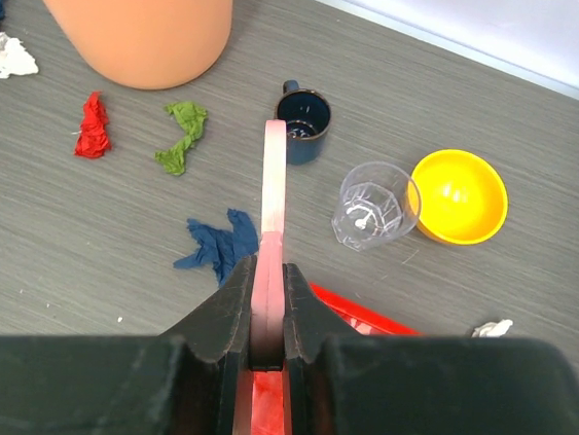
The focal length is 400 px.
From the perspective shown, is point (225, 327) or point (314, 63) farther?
point (314, 63)

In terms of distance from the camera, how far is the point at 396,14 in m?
0.596

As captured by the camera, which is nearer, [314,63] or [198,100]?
[198,100]

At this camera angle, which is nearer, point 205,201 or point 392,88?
point 205,201

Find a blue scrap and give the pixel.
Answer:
(218, 245)

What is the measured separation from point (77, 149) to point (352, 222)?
332 mm

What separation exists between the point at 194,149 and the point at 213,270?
154mm

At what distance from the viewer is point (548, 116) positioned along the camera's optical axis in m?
0.560

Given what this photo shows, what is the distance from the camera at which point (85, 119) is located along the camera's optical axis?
0.483m

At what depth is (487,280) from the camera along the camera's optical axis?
18.98 inches

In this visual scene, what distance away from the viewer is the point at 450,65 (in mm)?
572

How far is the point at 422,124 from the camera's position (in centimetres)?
53.8

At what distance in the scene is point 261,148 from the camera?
50.7 centimetres

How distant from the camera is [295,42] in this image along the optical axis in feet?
1.840

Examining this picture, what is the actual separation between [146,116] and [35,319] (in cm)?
26.9

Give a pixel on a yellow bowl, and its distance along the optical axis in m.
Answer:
[460,196], 0.490 m

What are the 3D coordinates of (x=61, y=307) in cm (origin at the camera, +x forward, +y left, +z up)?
(42.7, 24.9, -9.9)

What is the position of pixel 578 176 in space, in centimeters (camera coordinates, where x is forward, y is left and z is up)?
(53.6, -37.9, 5.4)

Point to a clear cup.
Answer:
(372, 207)

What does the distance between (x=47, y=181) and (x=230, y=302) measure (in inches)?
18.29
